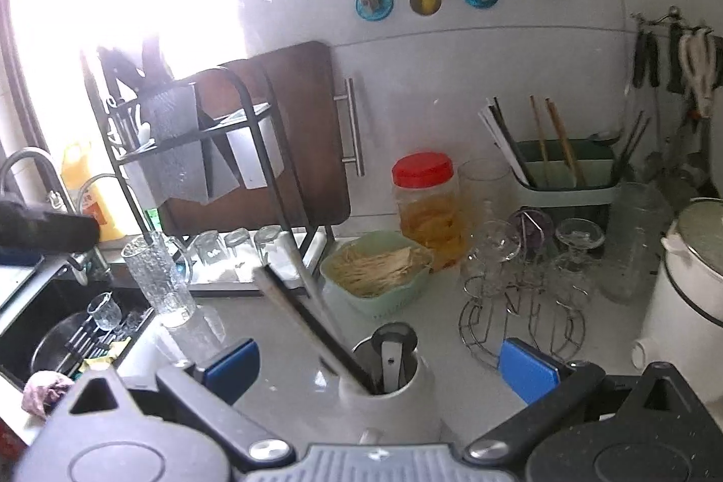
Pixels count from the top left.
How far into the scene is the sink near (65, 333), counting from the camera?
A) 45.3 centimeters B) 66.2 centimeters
B

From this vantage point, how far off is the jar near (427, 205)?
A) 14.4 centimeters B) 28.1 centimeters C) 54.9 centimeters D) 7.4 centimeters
C

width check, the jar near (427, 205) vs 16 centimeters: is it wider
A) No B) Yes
A

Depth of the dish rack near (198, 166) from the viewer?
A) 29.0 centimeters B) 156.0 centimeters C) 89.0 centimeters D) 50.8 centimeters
D

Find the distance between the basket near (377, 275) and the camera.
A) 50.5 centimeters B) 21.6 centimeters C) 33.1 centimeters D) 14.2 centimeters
A

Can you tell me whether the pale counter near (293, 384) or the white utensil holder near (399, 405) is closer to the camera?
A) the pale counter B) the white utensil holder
B

